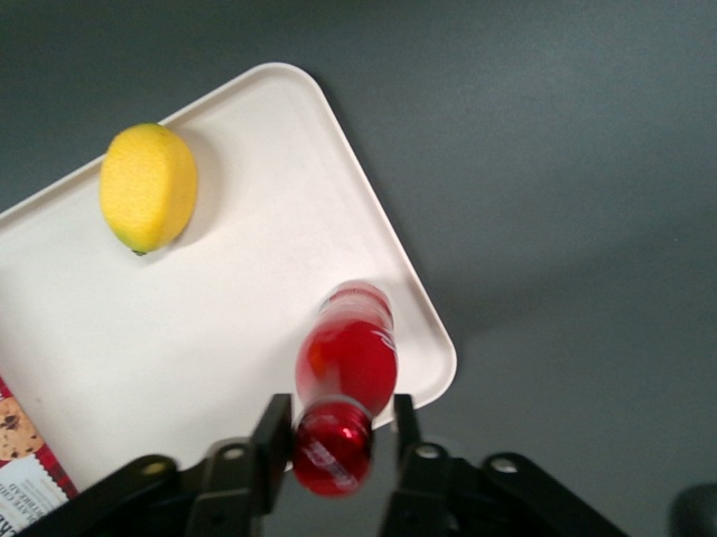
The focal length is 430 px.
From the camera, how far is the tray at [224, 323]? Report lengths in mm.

approx. 317 mm

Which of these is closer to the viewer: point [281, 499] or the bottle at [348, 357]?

the bottle at [348, 357]

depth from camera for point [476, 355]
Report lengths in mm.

approx. 321 mm

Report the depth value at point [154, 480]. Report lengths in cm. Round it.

approx. 10 cm

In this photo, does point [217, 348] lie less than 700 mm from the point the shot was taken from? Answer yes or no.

yes

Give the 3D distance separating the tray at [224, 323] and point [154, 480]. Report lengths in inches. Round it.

approx. 9 in

